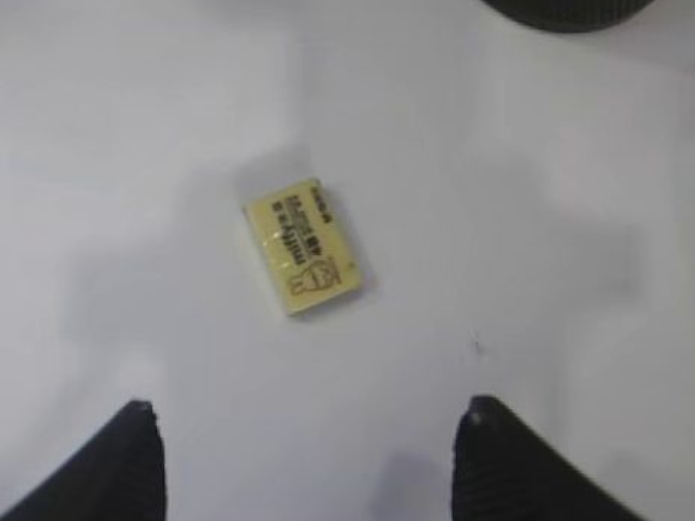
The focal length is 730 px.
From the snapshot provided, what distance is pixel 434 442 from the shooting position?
20.5 centimetres

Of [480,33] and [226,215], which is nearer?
[226,215]

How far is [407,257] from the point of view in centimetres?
21.1

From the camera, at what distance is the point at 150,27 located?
0.206 metres

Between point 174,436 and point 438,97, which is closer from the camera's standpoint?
point 174,436

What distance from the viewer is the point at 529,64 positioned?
0.225m

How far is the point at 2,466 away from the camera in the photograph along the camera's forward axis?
184 mm

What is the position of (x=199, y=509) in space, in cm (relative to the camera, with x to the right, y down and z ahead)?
(-3.9, 6.5, 19.1)

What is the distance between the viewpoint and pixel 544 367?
213 millimetres

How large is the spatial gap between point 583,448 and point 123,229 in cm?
14.3

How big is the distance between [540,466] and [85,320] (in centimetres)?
13.6

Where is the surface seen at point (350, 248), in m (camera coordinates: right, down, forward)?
(0.001, -0.003, 0.197)

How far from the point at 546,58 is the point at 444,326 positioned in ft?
0.287

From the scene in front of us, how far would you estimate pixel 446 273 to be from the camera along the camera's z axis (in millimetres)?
212

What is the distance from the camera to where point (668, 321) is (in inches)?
8.74

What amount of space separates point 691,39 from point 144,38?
16.7 cm

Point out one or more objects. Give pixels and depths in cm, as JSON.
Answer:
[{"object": "yellow eraser", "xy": [305, 247], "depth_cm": 19.4}]
